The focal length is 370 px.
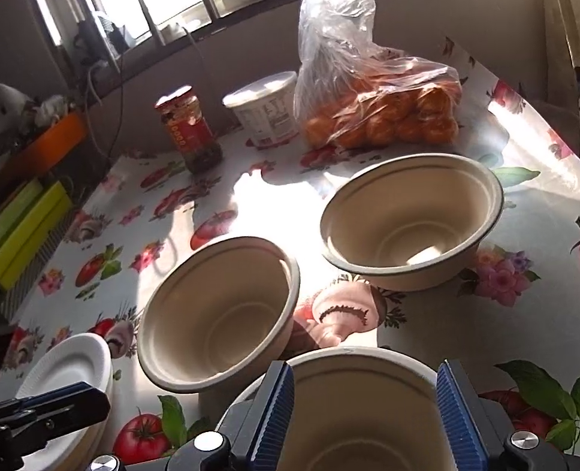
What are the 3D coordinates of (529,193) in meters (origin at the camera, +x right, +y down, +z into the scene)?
(0.203, -0.041, 0.268)

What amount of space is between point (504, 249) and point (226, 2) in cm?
75.1

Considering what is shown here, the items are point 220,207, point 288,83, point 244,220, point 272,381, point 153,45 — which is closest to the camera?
point 272,381

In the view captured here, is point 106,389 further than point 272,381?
Yes

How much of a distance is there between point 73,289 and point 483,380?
543mm

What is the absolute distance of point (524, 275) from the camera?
0.21 meters

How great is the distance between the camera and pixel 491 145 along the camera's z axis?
0.34m

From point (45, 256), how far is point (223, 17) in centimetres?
60.5

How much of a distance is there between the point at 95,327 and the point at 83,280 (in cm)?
14.7

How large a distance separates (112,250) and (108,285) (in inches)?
3.71

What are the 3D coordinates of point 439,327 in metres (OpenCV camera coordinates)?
(0.093, 0.058, 0.213)

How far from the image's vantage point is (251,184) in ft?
1.57

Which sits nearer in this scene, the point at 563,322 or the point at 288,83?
the point at 563,322

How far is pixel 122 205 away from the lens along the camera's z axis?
66.3 cm

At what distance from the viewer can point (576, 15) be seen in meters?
0.30

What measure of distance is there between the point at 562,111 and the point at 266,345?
0.69 meters

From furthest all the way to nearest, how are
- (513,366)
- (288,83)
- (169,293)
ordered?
(288,83) → (169,293) → (513,366)

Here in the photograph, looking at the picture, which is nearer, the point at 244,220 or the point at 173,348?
the point at 173,348

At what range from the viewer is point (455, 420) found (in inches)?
3.21

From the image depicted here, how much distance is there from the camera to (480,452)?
0.06 meters

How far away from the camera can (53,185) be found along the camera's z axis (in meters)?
0.72

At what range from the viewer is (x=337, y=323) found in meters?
0.25

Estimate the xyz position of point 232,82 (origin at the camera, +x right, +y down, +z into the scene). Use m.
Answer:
(-0.131, -0.319, 0.722)
